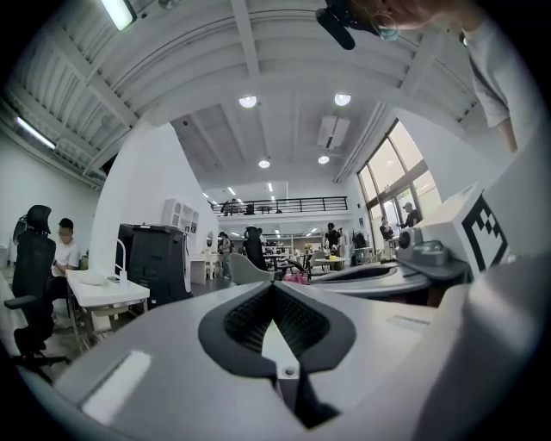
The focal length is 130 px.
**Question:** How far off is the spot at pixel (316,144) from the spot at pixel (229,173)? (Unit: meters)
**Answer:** 4.975

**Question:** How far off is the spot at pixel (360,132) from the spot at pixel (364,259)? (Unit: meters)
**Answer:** 4.979

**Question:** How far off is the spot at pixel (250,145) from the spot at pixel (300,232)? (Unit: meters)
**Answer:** 5.282

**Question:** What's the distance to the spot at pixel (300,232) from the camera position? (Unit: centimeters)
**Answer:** 702.0

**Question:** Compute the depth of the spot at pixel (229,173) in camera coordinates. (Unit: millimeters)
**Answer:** 7187

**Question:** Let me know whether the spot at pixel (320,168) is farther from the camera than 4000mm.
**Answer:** yes

